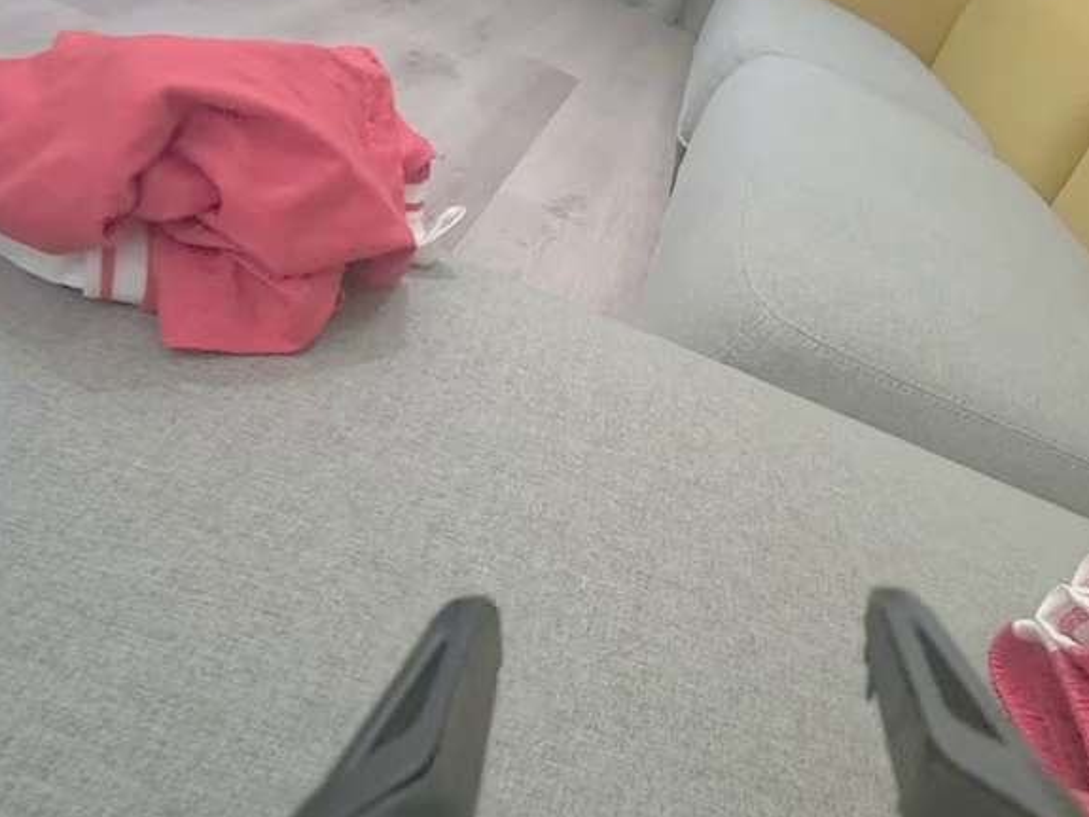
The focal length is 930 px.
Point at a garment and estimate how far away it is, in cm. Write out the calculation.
Position in the image: (186, 171)
Edges: (137, 303), (150, 36)
Apparent size = √((150 − 137)² + (303 − 36)²) = 267 px
Actual size ≈ 8.1 cm
Distance from the camera = focal length × actual size ÷ apparent size = 930 × 8.1 ÷ 267 = 28.2 cm
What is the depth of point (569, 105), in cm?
205.3
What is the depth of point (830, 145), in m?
1.031
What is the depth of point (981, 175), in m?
1.267
